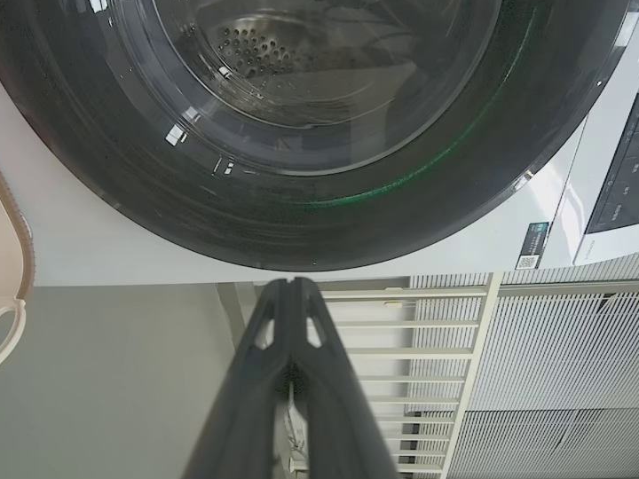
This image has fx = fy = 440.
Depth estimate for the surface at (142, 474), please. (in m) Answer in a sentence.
The image puts the surface at (142, 474) at a depth of 0.989 meters.

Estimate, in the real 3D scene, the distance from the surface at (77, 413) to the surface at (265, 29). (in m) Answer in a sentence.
The 3D distance between the surface at (77, 413) and the surface at (265, 29) comes to 0.751 meters.

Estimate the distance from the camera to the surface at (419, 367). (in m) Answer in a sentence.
The estimated depth of the surface at (419, 367) from the camera is 2.139 meters.

